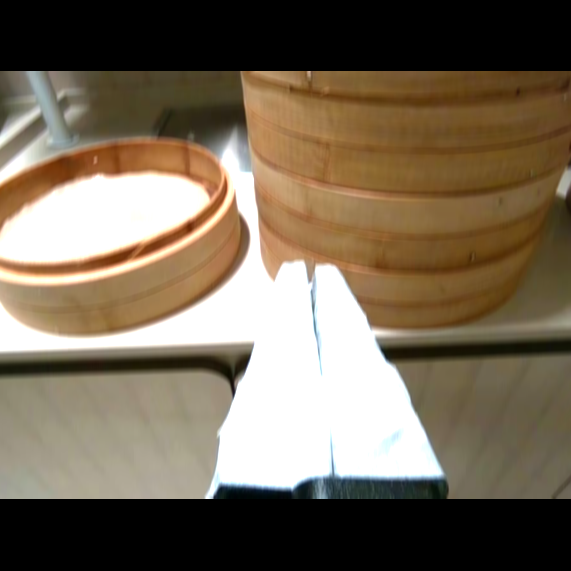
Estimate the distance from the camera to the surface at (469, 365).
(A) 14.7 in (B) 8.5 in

A

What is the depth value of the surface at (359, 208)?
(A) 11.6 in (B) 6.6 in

A

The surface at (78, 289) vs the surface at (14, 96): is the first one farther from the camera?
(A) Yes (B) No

B

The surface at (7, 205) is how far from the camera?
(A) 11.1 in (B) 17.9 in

B

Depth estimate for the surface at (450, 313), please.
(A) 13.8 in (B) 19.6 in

A

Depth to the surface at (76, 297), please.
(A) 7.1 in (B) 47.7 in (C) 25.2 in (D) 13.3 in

D

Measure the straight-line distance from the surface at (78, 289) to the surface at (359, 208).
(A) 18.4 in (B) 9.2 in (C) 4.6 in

B

